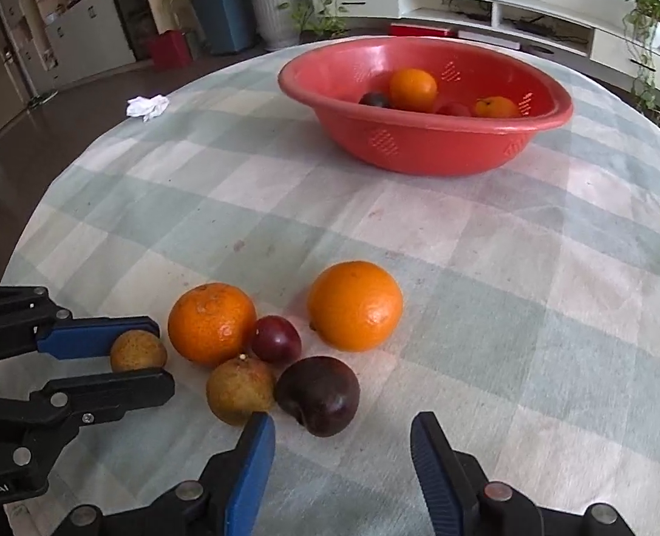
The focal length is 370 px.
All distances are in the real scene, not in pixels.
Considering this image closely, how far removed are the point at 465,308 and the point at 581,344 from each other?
0.059m

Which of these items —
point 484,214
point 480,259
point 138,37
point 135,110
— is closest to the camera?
point 480,259

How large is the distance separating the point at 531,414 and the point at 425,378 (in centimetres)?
4.6

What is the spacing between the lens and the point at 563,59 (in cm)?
157.5

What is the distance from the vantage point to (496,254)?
7.00 inches

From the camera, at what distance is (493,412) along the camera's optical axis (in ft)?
0.412

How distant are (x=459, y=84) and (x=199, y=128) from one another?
234mm

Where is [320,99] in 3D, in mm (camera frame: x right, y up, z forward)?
(-5, 89, 182)

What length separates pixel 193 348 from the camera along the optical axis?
137 mm

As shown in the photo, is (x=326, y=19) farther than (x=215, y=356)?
Yes

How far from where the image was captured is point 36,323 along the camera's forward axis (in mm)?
133

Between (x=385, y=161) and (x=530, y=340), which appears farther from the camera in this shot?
(x=385, y=161)

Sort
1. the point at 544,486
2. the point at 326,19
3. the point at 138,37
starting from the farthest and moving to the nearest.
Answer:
the point at 138,37 > the point at 326,19 > the point at 544,486

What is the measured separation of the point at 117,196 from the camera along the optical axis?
265 millimetres

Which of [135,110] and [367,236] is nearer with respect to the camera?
[367,236]

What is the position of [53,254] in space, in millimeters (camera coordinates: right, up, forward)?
(-215, 20, 233)

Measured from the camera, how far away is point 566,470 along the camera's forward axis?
104mm

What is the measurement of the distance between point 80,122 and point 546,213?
300.1 cm

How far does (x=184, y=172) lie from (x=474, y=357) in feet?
0.787

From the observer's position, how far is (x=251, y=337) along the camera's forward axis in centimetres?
14.3

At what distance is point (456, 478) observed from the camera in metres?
0.073

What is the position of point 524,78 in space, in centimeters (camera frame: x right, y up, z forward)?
(14.6, 15.3, 23.3)

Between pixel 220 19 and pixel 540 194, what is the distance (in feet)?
8.632
